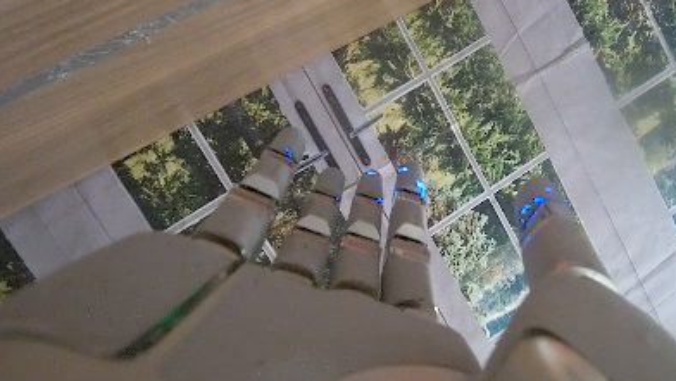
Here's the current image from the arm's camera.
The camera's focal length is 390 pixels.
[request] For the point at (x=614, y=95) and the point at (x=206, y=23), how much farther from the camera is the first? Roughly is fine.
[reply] Seen from the camera, the point at (x=614, y=95) lies further off than the point at (x=206, y=23) by about 21 centimeters.
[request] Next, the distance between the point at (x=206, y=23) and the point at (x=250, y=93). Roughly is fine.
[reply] The actual distance between the point at (x=206, y=23) and the point at (x=250, y=93) is close to 23 centimeters.
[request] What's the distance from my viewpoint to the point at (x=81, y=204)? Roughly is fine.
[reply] The point at (x=81, y=204) lies at roughly 59 centimeters from the camera.
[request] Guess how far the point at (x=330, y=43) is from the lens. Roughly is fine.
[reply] Seen from the camera, the point at (x=330, y=43) lies at a depth of 54 centimeters.
